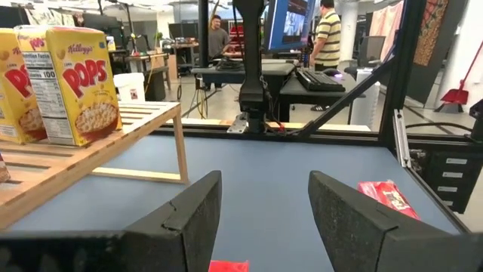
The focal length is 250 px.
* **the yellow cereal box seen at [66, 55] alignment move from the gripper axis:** left 7.4 in; up 2.0 in
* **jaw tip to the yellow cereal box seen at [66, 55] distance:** 9.9 in
